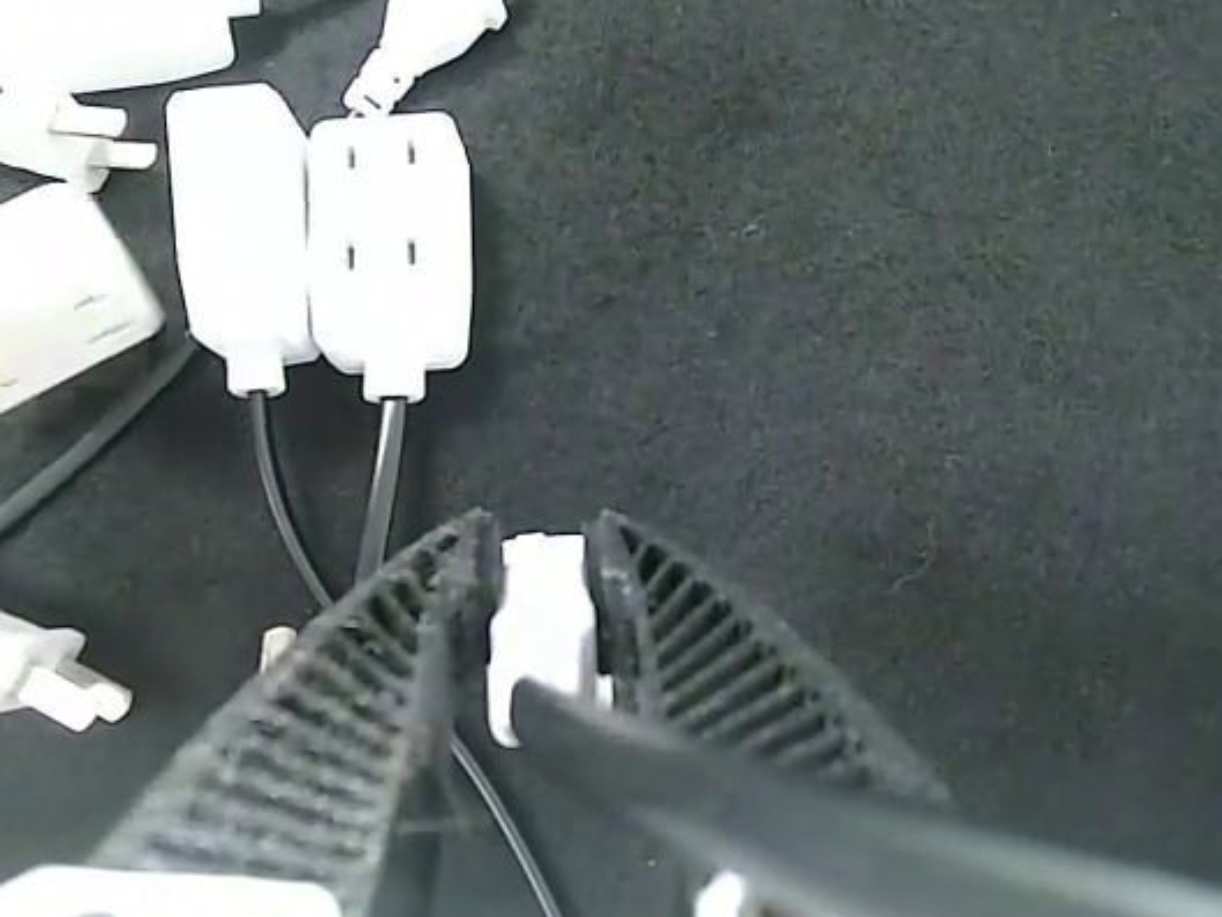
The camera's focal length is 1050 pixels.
Would the white slotted socket block near column 387, row 251 make it through a 0.048 m-wide passage? Yes or no?
Answer: yes
How long do you think the plain white oblong block near column 239, row 241 is? Measure in meters. Reply in plain English.
Answer: The object referred to as the plain white oblong block near column 239, row 241 is roughly 0.057 m long.
real length of the white slotted socket block near column 387, row 251? Measure in meters. Reply in plain English.
Answer: Measured end to end, the white slotted socket block near column 387, row 251 is approximately 0.056 m.
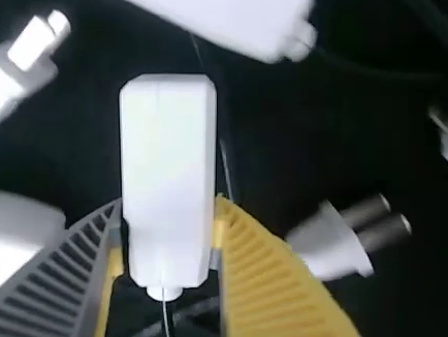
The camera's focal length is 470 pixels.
Would the slim white rectangular plastic block near column 167, row 131 make it through a 0.01 m-wide passage? Yes or no?
Answer: no
How long do you think the slim white rectangular plastic block near column 167, row 131 is? Measure in meters. Reply in plain English.
Answer: The object referred to as the slim white rectangular plastic block near column 167, row 131 is roughly 0.059 m long.
